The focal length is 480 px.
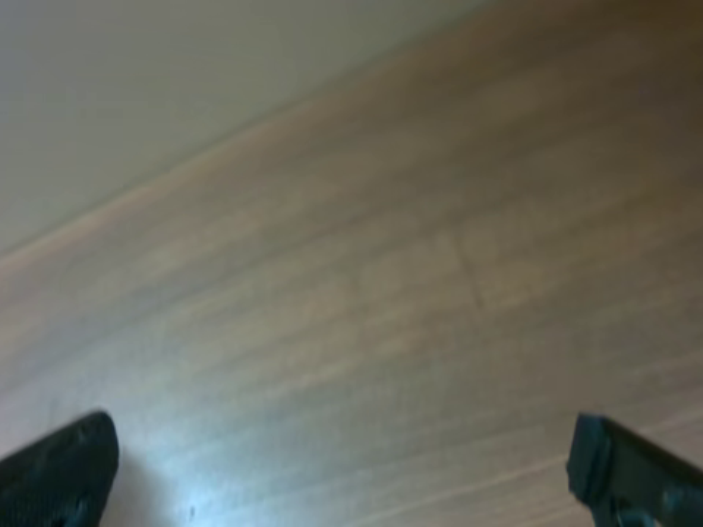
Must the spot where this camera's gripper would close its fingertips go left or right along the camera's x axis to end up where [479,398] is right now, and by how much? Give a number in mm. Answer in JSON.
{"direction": "right", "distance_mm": 100}

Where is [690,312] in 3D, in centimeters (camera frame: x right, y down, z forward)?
(24.9, 3.6, 34.5)

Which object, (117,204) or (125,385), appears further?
(117,204)

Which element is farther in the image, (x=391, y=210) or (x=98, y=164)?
(x=98, y=164)

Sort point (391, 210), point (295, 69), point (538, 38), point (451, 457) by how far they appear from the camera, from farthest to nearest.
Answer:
1. point (295, 69)
2. point (538, 38)
3. point (391, 210)
4. point (451, 457)

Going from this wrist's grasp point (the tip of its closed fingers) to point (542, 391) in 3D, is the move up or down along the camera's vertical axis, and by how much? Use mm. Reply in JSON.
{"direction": "down", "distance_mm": 62}

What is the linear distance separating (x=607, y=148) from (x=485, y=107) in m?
0.135

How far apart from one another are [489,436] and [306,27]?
1.604 ft

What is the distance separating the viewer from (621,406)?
0.332m

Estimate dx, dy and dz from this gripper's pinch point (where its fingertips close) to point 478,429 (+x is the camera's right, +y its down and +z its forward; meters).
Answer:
(0.096, 0.091, 0.264)

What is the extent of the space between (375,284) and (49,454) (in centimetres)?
38.7

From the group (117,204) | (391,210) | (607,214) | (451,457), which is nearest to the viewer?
(451,457)

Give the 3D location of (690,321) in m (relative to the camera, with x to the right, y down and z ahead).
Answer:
(0.247, 0.042, 0.342)

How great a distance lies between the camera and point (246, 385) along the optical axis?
0.452 meters

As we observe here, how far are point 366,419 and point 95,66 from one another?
0.490 metres

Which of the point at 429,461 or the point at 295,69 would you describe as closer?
the point at 429,461

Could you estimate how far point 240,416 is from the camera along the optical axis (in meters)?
0.437

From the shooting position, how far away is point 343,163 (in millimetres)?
551

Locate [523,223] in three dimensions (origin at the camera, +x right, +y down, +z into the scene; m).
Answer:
(0.156, -0.037, 0.430)

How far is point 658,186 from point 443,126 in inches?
8.63

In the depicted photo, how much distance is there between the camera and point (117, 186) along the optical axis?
0.679 meters

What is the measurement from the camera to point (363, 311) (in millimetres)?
445

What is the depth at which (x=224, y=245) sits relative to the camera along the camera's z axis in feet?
1.826

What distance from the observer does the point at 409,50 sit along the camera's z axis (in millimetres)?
608

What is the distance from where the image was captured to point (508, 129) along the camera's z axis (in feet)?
1.600

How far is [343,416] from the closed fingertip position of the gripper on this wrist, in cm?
32.2

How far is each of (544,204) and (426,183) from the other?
0.388ft
